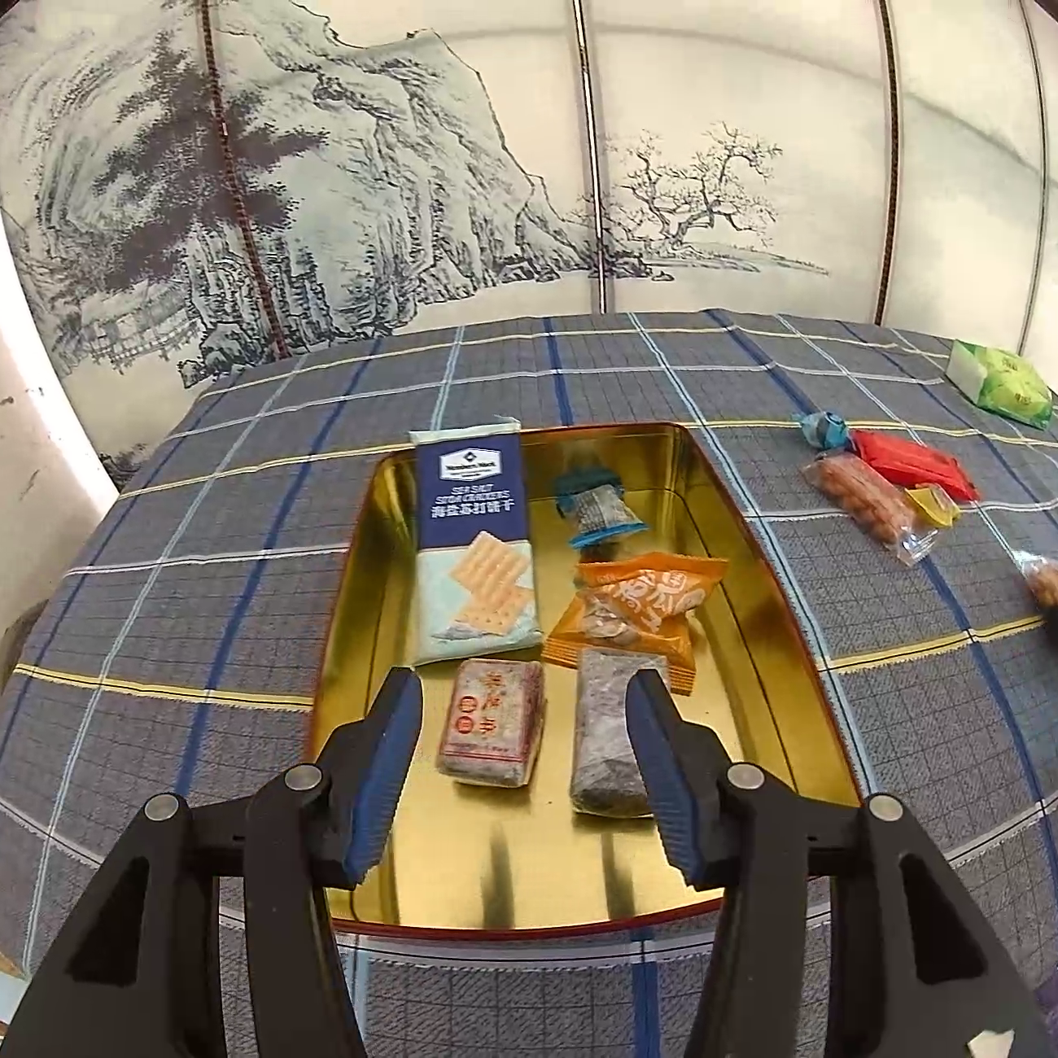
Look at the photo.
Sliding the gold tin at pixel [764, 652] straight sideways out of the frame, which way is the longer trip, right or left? left
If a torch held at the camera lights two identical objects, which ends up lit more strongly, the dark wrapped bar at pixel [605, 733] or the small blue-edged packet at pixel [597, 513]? the dark wrapped bar
